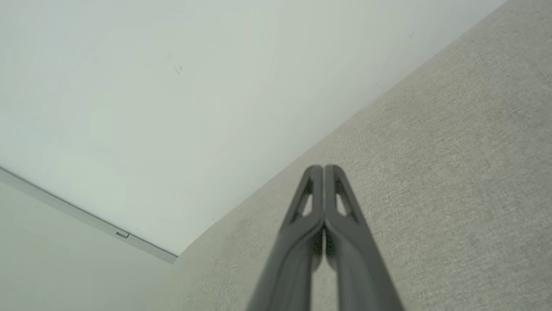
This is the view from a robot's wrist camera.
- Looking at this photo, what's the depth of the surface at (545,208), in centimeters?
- 17.1 centimeters
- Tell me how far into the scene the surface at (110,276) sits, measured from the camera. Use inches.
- 42.6 inches
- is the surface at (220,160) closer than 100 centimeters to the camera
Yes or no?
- yes
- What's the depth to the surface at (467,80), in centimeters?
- 30.0 centimeters
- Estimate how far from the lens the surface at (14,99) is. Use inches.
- 34.6 inches
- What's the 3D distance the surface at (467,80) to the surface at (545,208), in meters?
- 0.172 meters
